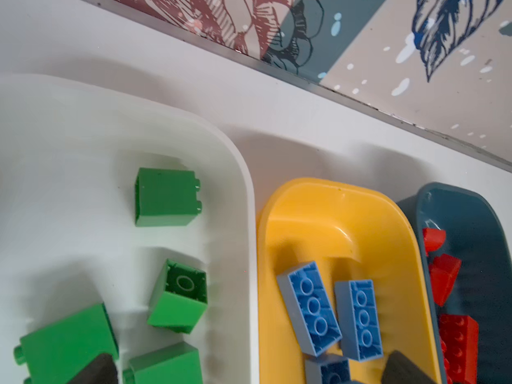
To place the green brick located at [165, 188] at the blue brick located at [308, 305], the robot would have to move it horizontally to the right in the image.
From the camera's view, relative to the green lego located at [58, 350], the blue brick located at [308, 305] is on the right.
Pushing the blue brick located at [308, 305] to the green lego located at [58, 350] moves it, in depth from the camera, closer
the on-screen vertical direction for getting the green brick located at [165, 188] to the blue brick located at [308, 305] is down
